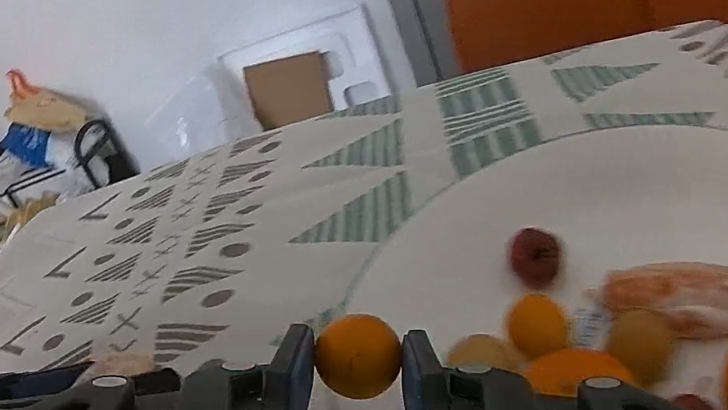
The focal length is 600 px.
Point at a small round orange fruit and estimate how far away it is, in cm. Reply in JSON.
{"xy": [359, 355], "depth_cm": 12.1}
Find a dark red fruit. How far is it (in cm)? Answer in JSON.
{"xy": [534, 255], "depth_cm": 23.2}
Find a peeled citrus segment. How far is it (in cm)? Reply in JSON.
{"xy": [688, 293], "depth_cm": 18.3}
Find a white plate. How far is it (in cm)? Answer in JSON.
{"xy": [626, 166], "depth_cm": 24.5}
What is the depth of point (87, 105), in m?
1.825
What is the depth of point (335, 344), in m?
0.122
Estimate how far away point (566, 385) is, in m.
0.156
